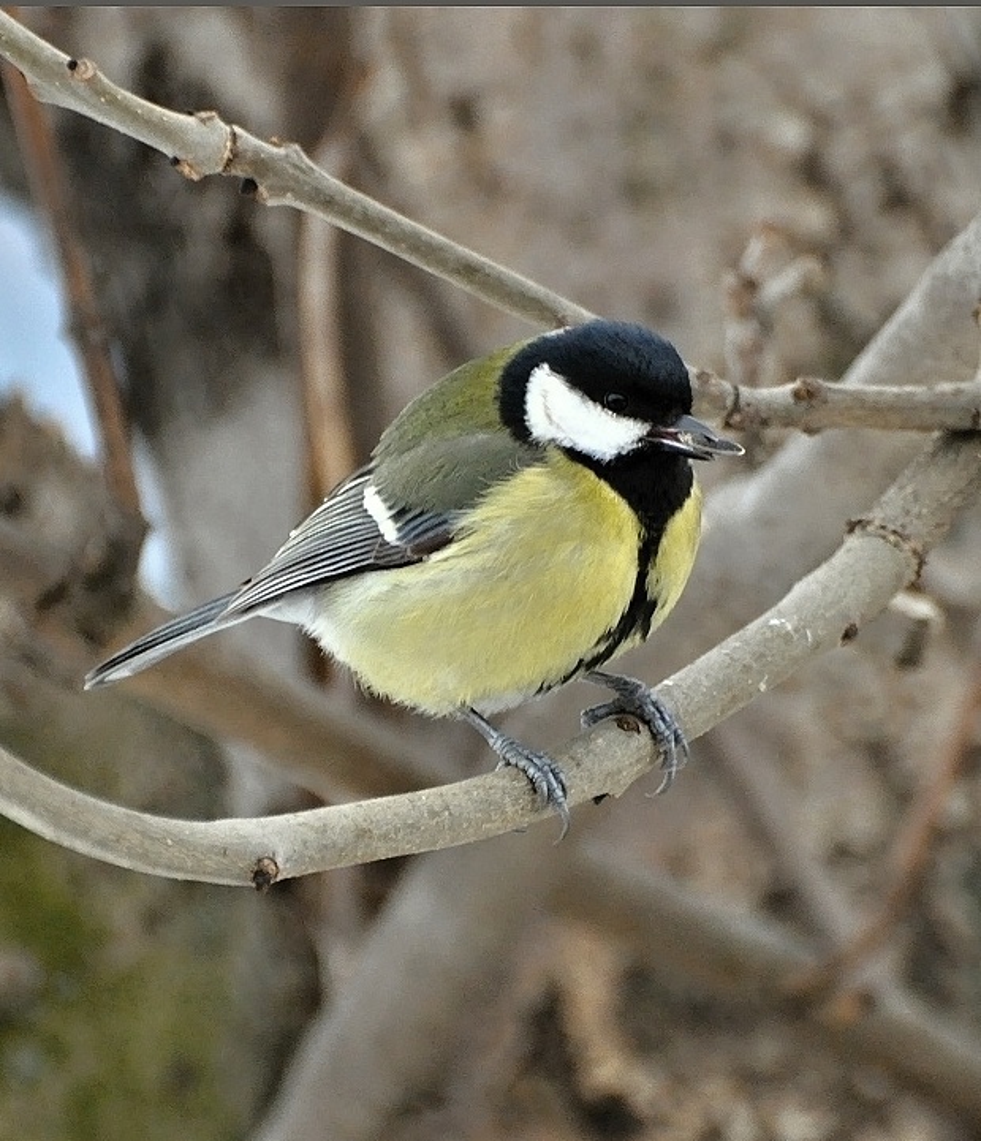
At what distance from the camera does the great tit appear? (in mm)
388 mm

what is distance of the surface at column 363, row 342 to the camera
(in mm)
535 mm

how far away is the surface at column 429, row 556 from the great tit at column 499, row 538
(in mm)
17 mm

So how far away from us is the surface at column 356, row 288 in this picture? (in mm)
536 mm

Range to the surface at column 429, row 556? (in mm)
399 mm

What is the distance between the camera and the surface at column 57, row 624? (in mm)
413 mm

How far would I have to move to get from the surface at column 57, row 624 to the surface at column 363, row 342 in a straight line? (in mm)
148 mm

